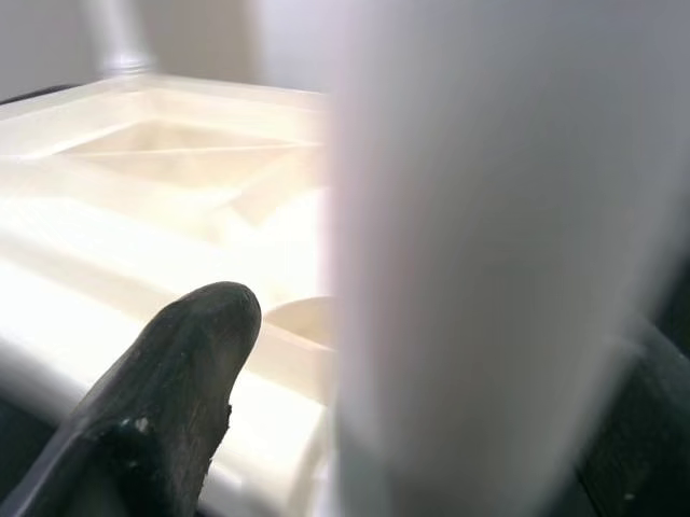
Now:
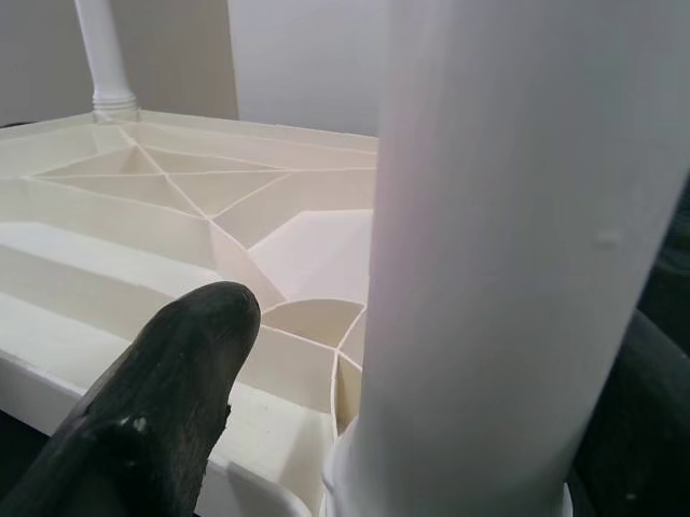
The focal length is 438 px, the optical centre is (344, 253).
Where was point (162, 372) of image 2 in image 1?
on the gripper
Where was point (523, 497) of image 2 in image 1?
out of view
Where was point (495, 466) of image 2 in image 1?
out of view
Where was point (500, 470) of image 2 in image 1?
out of view
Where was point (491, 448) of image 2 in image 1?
out of view
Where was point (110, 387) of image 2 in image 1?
on the gripper
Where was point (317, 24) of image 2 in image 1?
out of view
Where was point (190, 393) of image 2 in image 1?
on the gripper
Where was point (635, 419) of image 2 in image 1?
on the gripper
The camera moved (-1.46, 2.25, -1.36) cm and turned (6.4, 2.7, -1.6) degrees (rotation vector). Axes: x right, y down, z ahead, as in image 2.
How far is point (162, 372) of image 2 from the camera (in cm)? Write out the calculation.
In image 1: it moves with the camera, so can't triangulate
Estimated depth ~ 6.3 cm
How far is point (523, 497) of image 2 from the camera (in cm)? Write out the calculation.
In image 1: out of view, so can't triangulate
Estimated depth ~ 6.3 cm
